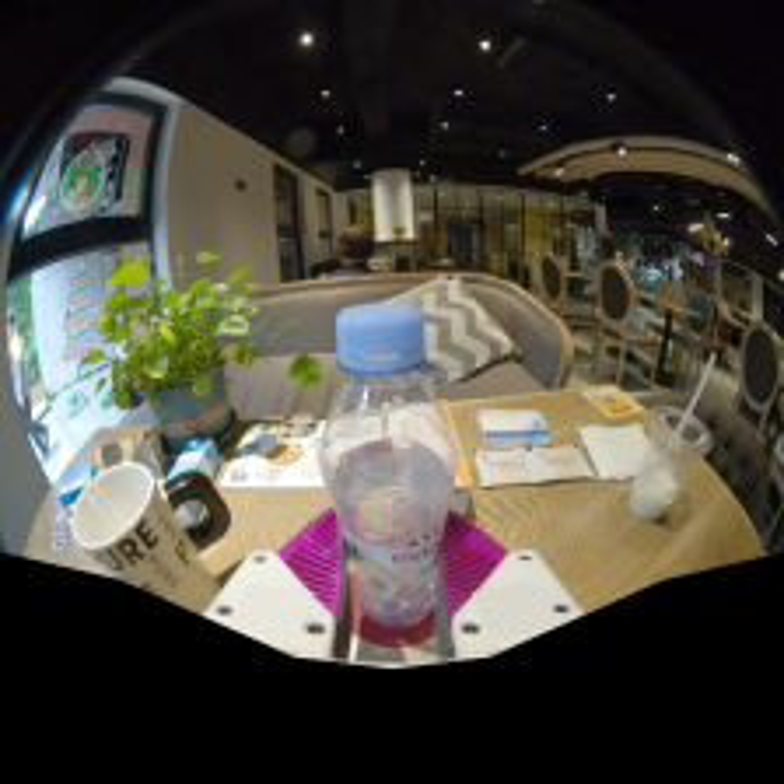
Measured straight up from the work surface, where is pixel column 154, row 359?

16.1 cm

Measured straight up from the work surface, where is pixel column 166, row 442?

2.5 cm

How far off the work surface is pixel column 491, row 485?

0.0 cm

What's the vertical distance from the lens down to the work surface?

24.0 cm

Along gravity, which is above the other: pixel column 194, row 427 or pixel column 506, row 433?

pixel column 194, row 427

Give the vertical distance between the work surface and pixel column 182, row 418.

6.8 cm

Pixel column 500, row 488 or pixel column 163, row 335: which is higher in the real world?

pixel column 163, row 335

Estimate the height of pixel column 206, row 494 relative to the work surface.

9.4 cm

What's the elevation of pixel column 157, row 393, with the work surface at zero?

11.4 cm

